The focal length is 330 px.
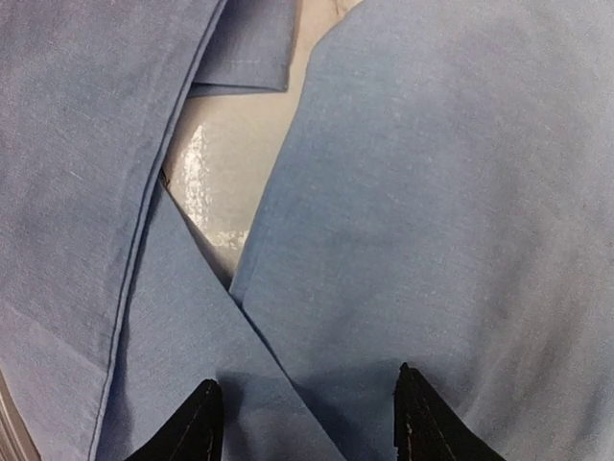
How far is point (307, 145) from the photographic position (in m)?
0.10

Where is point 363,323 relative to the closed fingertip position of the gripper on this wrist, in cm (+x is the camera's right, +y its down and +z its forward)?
(1.8, -2.4, 0.1)

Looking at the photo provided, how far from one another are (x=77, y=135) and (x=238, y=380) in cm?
9.9

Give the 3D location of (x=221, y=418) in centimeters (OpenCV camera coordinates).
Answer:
(-2.4, 5.8, 8.8)

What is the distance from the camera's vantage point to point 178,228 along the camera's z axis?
0.10 m

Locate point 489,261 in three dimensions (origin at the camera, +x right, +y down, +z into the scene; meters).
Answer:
(0.059, 0.010, 0.091)

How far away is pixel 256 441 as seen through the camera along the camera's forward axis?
89 millimetres

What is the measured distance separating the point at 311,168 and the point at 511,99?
0.233 feet

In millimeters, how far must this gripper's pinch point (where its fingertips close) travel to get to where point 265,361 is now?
16

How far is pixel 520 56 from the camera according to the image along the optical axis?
0.09 metres

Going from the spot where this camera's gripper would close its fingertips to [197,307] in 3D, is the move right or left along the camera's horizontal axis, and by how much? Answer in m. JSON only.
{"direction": "left", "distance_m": 0.034}

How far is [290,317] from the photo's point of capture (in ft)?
0.32

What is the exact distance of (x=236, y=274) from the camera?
10.0cm

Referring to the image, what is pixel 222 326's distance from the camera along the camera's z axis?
99 mm

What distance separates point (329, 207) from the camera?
0.310 feet

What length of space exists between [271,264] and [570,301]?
0.343 feet

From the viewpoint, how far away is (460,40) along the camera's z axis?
0.09 metres

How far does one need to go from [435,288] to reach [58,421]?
153mm

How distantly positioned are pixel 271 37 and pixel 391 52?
39mm

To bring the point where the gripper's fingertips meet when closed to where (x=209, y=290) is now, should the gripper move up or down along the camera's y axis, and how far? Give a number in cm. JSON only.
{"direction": "up", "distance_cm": 3.2}

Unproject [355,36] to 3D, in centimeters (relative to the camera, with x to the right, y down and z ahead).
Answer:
(1.8, -6.1, 9.3)
